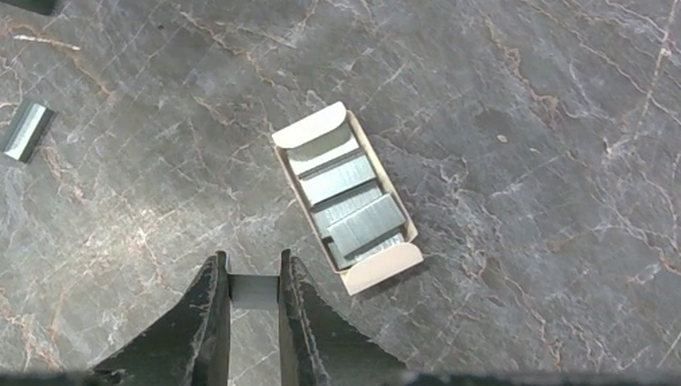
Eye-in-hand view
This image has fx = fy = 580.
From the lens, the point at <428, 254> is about 22.5 cm away.
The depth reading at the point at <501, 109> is 23.5 cm.
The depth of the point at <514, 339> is 21.8 cm.
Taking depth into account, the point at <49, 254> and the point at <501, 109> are 19.2 cm apart.
